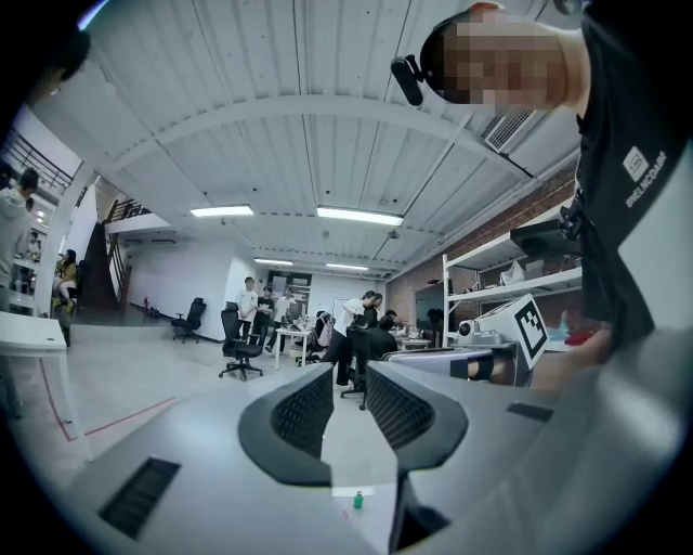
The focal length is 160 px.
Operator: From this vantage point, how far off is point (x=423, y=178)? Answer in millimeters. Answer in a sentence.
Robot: Point (x=423, y=178) is at a depth of 1798 mm.
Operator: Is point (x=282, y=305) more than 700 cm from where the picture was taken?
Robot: No
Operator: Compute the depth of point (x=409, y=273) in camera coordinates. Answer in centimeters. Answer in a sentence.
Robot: The camera sees point (x=409, y=273) at a depth of 440.5 cm.
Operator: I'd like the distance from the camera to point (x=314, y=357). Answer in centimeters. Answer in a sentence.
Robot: Measured from the camera, point (x=314, y=357) is 351.5 cm away.
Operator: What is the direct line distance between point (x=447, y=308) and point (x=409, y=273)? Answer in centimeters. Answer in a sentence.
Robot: Taking depth into account, point (x=447, y=308) and point (x=409, y=273) are 271.8 cm apart.
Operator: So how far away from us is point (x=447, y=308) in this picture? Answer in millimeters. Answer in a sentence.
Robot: From the viewpoint of this photo, point (x=447, y=308) is 1787 mm away.
